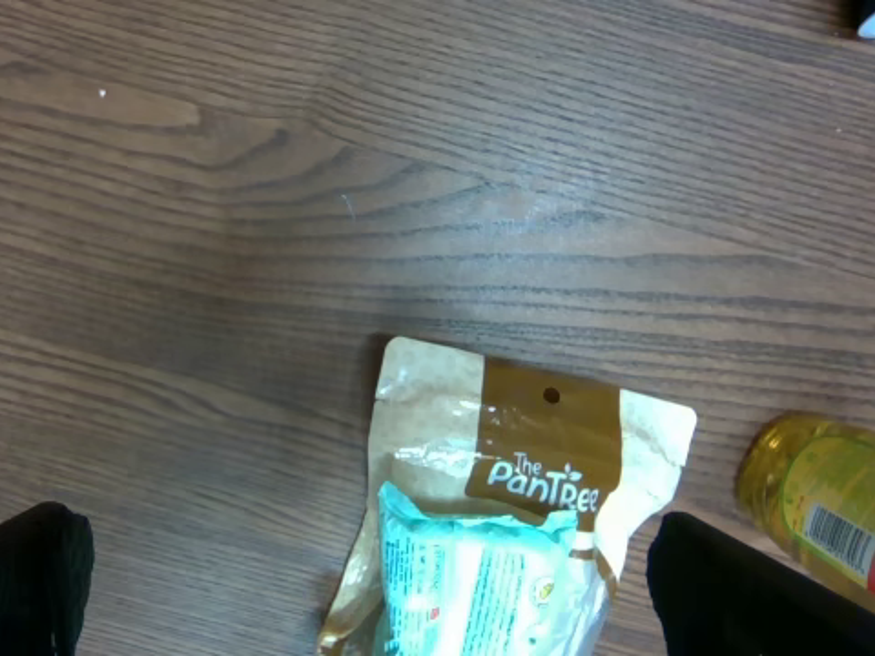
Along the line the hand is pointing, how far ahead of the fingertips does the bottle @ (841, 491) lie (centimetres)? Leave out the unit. 11.0
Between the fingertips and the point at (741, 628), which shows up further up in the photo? The fingertips
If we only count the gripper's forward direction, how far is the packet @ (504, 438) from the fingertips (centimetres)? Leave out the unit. 12.9
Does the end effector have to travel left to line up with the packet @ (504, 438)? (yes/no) No
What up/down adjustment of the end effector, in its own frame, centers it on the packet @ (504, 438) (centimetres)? 7.5 down
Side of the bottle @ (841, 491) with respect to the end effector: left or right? right
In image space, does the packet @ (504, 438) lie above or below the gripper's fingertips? Above
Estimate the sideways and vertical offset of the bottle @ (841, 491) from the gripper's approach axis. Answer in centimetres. 19.0 to the right, 8.7 down
